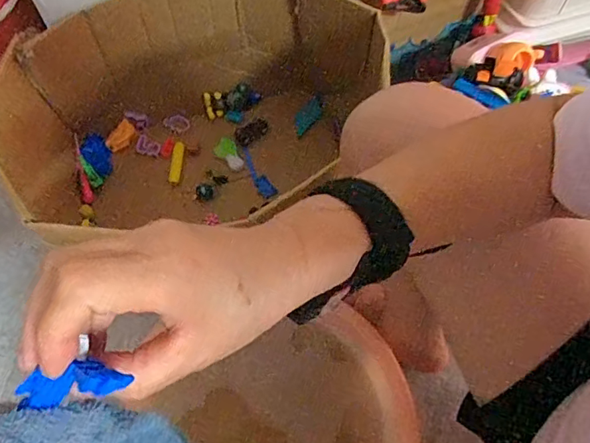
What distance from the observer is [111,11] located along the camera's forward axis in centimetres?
75.2

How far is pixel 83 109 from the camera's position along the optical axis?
857 mm

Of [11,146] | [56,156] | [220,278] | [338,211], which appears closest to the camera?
[220,278]

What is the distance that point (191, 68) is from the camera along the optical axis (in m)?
0.89

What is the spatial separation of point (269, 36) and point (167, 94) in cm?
22.9

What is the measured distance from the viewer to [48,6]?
0.71 m

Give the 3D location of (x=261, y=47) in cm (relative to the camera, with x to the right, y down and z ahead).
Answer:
(-6.0, -31.3, 86.9)

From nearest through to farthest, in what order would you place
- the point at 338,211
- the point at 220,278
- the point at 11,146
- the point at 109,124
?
the point at 220,278 < the point at 338,211 < the point at 11,146 < the point at 109,124

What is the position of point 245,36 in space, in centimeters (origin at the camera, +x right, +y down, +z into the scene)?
(-8.9, -32.6, 85.1)

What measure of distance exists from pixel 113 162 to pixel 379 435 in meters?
0.63

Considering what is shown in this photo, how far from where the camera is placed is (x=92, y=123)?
2.860ft

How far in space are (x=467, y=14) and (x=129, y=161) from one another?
692 mm

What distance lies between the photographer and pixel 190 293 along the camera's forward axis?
8.10 inches

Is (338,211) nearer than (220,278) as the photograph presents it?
No

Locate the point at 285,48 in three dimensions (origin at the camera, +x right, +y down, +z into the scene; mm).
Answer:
(-19, -307, 859)

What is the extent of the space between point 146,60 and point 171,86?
0.249ft

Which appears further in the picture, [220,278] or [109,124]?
[109,124]

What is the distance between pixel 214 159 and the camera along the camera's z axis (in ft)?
3.03

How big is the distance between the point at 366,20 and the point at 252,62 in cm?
24.5

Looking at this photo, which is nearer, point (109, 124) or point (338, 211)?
point (338, 211)

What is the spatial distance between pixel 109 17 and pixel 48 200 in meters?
0.32

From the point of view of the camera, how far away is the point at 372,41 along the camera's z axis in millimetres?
791

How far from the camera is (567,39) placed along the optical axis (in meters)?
1.01
